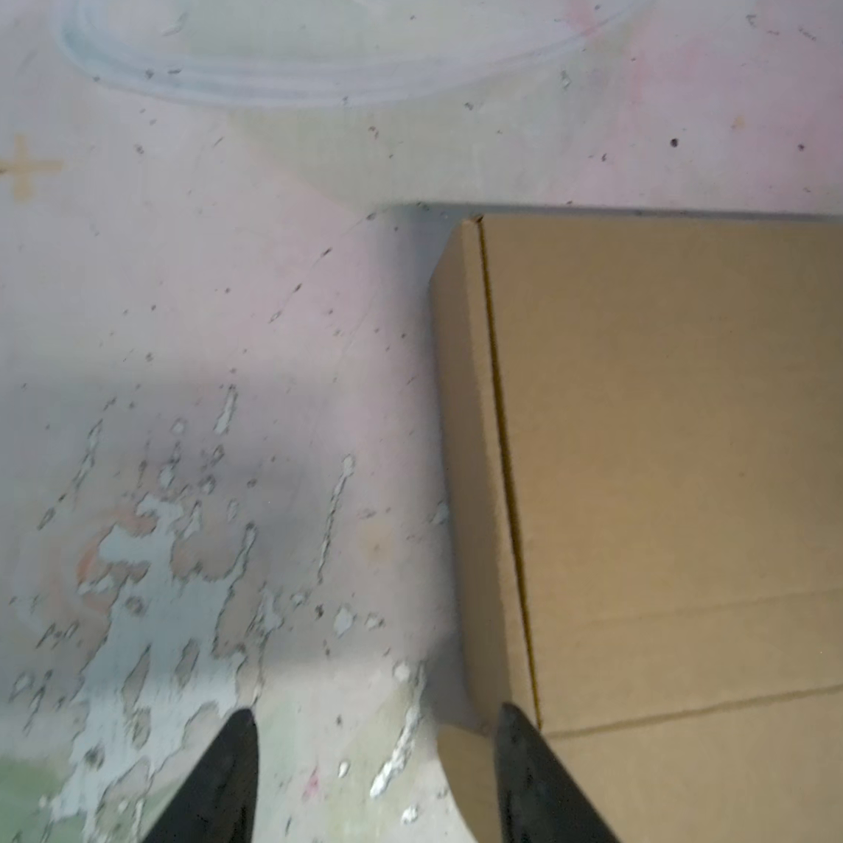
Which direction and how far sideways to align the fingertips with the box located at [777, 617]? (Unit: metres) Digits only. Use signs: + is left.
-0.121
If the end effector travels 0.03 m straight along where it's pointed, does it stop short of the box? (yes/no)
yes
